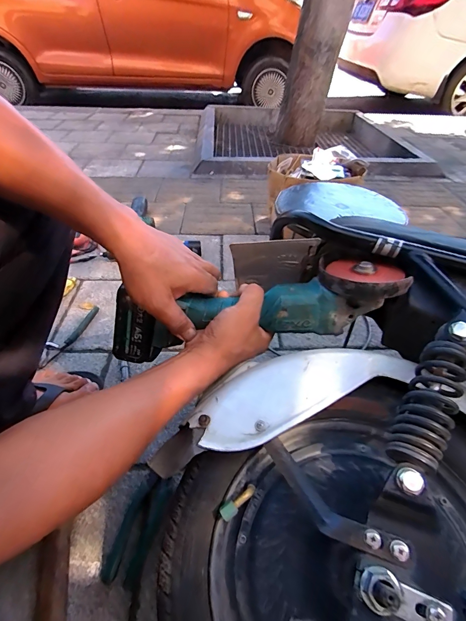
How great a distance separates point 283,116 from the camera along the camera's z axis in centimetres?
191.2

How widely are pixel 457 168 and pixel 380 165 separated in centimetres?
49.2

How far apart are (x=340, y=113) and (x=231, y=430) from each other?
2489 mm

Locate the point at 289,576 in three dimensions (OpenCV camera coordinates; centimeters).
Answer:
(4.9, 23.1, 28.7)

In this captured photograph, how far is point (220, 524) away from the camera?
0.328 metres

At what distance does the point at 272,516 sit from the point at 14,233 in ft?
1.374

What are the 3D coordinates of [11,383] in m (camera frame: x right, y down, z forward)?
(-0.321, 0.105, 0.476)

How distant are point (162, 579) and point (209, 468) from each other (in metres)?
0.101

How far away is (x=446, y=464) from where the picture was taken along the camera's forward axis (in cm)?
33.3

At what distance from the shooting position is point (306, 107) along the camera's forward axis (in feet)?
6.096

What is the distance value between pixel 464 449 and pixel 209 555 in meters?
0.273

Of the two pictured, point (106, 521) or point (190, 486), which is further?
point (106, 521)

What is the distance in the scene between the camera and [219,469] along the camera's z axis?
0.345 metres

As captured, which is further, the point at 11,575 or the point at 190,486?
the point at 11,575

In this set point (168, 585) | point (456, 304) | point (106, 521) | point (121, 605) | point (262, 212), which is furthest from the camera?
point (262, 212)

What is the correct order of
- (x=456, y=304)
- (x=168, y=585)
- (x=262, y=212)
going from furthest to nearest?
1. (x=262, y=212)
2. (x=456, y=304)
3. (x=168, y=585)

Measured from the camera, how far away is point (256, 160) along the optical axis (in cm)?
149.2

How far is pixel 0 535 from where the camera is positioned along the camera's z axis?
8.21 inches

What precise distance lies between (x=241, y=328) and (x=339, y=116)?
2384mm

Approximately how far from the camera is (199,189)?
1.344 metres

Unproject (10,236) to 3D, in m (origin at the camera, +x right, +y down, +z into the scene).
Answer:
(-0.261, -0.087, 0.387)

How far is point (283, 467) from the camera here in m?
0.311
